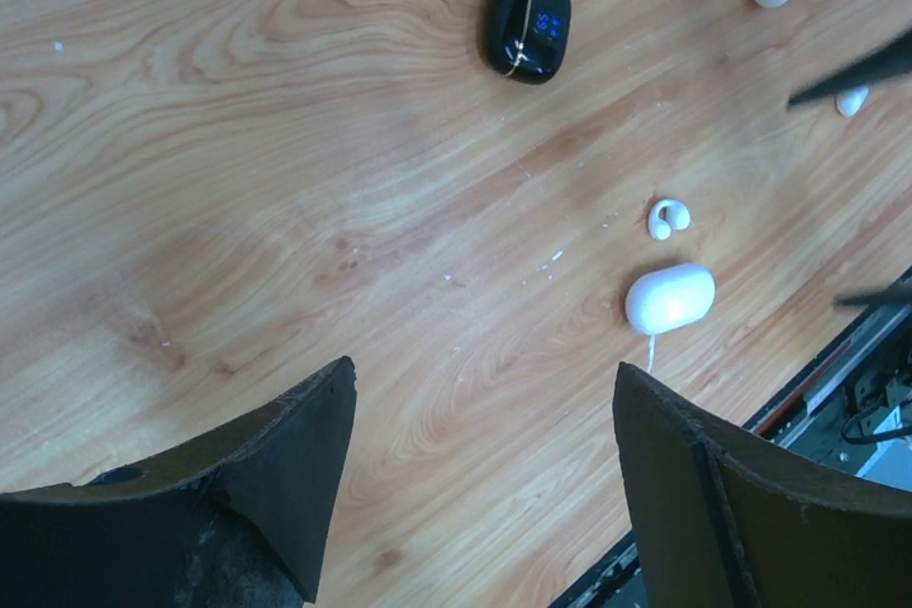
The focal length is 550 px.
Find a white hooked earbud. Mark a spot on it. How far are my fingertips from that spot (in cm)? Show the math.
Where the fingertips would meet: pixel (483, 373), depth ~ 14.9 cm
White hooked earbud: pixel (670, 215), depth ~ 34.7 cm
Forward = object depth - fingertip depth = 34.7 - 14.9 = 19.8 cm
Right of the fingertips ~ 11.7 cm
Down from the fingertips ~ -7.7 cm
Straight-line distance = sqrt(forward**2 + right**2 + down**2) = sqrt(19.8**2 + 11.7**2 + (-7.7)**2) = 24.3 cm
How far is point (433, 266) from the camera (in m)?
0.288
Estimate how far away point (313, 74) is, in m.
0.244
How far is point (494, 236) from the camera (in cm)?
30.1
